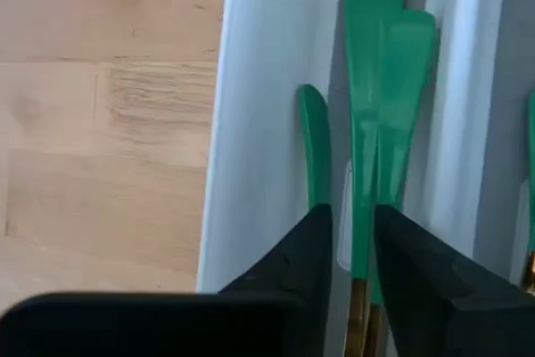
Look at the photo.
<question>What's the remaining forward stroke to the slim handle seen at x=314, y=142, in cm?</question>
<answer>Still 2.1cm.</answer>
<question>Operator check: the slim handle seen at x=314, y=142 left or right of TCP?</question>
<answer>Left, that's it.</answer>
